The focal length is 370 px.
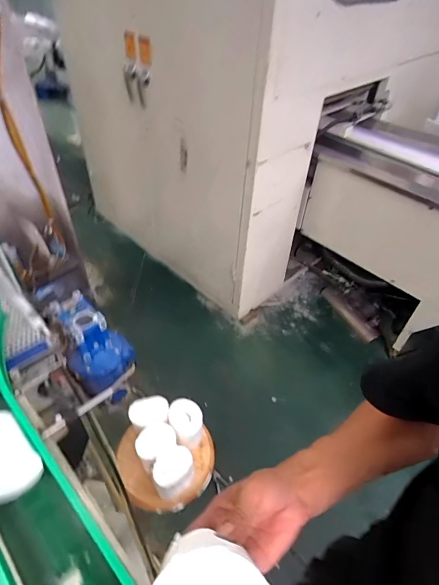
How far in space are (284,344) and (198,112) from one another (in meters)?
1.130

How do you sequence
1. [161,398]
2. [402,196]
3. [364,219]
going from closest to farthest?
[161,398] < [402,196] < [364,219]

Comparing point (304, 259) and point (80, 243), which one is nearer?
point (80, 243)

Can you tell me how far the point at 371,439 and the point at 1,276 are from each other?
0.995 metres

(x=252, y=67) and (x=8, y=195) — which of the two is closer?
(x=252, y=67)

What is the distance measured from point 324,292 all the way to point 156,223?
1022mm

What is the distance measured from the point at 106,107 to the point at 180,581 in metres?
1.930

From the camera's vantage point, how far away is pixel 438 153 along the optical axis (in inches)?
60.46

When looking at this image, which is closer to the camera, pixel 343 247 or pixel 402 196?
pixel 402 196

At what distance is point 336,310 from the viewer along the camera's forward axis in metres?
2.089

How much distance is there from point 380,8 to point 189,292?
147.5cm

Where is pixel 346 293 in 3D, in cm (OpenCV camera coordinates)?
(72.5, 0.7, 211.4)

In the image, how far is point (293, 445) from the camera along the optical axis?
5.750ft

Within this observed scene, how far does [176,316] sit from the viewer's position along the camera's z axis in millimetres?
1944

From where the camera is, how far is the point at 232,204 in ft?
5.256

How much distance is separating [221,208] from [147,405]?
3.083 ft

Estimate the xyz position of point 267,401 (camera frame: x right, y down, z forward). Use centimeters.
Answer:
(23.6, 53.8, 181.7)

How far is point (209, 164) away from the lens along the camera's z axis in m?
1.527

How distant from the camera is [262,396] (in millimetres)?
1821

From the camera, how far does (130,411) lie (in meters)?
1.028

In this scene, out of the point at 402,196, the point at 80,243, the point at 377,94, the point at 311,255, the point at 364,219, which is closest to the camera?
the point at 402,196

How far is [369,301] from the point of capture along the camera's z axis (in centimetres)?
209.4

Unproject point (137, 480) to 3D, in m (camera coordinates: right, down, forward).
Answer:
(-0.226, 0.517, 1.016)
